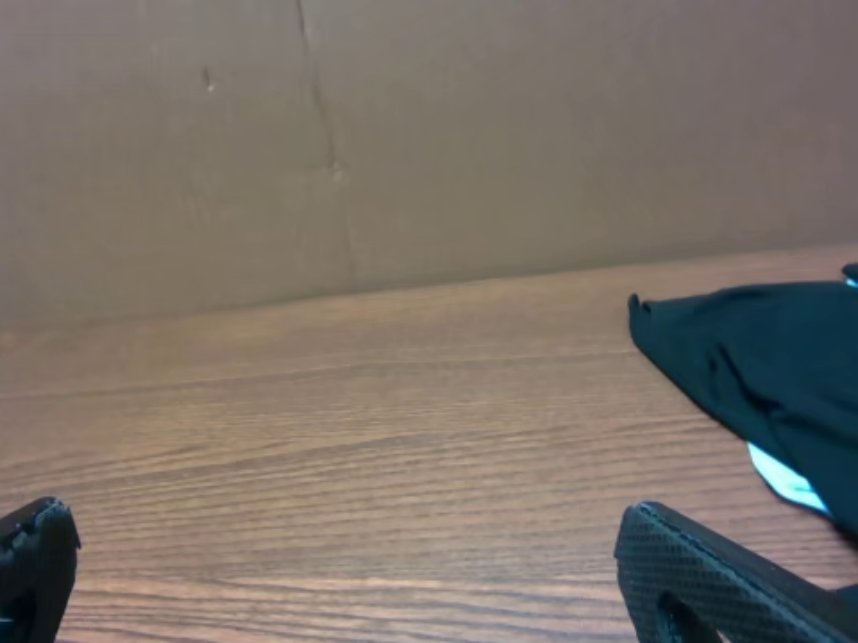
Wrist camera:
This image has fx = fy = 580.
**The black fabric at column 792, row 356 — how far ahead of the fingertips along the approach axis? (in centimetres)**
26.8 cm

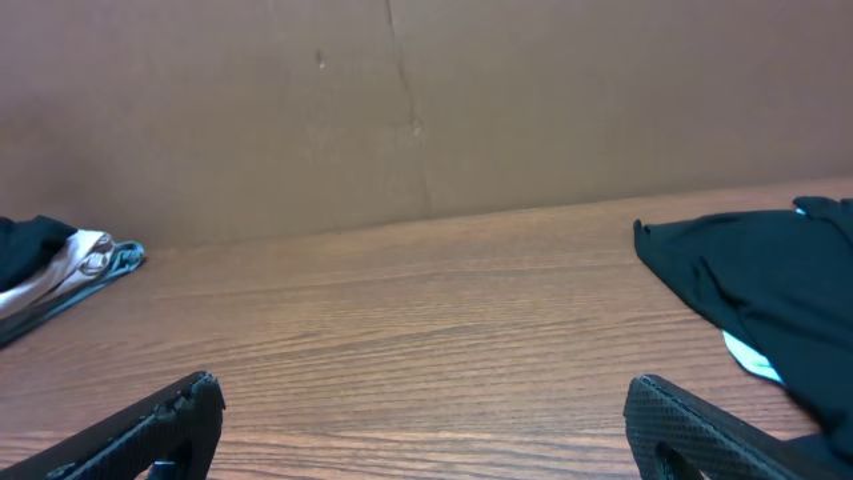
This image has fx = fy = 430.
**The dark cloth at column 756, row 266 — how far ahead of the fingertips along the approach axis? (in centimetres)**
26.7 cm

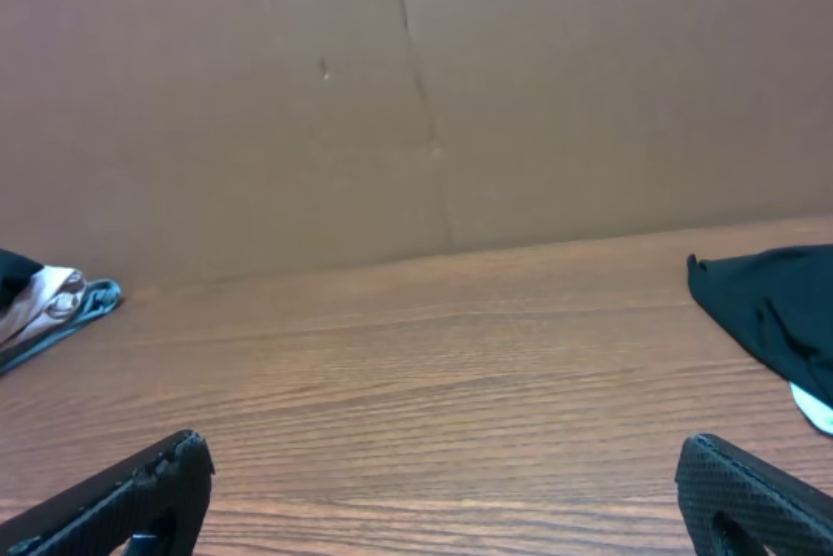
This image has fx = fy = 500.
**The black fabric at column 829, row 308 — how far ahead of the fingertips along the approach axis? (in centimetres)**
26.6 cm

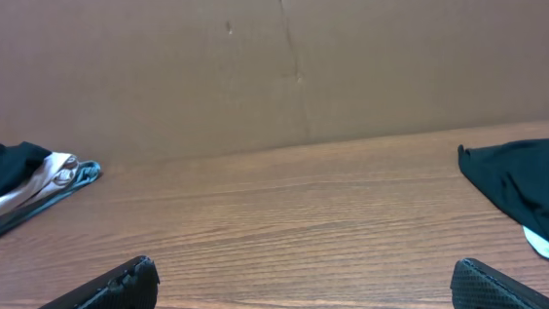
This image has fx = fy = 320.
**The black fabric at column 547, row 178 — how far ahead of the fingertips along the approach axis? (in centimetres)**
26.8 cm

